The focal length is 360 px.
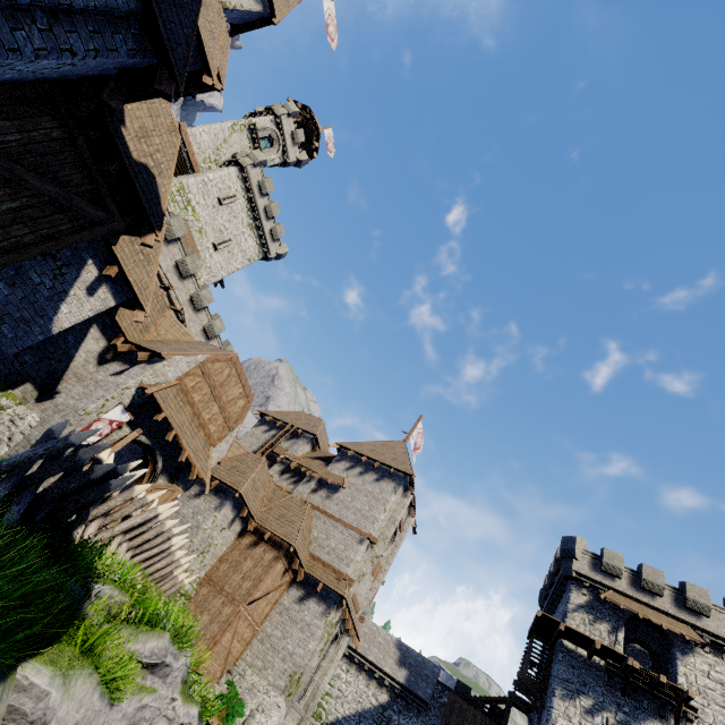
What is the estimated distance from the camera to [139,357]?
14.6m

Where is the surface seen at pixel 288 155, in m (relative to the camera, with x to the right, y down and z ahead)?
(-9.39, -26.16, 45.88)

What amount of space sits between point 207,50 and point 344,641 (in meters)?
30.9

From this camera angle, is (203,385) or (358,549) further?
(358,549)

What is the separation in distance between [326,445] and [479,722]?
24.3 meters

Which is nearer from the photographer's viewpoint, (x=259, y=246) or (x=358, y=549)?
(x=358, y=549)

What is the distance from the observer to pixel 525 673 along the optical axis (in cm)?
2523

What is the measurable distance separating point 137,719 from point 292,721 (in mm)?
16645

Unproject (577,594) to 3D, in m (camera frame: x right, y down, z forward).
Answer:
(16.12, 17.39, 27.22)

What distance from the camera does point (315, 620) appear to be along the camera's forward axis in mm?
20125

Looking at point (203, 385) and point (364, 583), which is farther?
point (364, 583)

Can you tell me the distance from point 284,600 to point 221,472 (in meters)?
8.29

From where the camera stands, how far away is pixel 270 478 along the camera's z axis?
2480cm

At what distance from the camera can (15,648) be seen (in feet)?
15.9

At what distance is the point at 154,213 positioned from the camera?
999 cm

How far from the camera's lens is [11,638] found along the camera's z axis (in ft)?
15.8

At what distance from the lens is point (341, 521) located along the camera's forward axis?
969 inches

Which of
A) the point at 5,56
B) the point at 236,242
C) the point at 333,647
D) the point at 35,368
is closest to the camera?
the point at 5,56

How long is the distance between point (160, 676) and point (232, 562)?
12.7 meters

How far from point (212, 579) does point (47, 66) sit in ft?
70.3

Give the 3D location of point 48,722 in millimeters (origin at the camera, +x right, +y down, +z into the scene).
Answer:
(-4705, 5383, 5426)

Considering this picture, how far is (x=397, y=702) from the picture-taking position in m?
29.2

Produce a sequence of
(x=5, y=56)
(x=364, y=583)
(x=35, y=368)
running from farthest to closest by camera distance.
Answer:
(x=364, y=583) → (x=35, y=368) → (x=5, y=56)
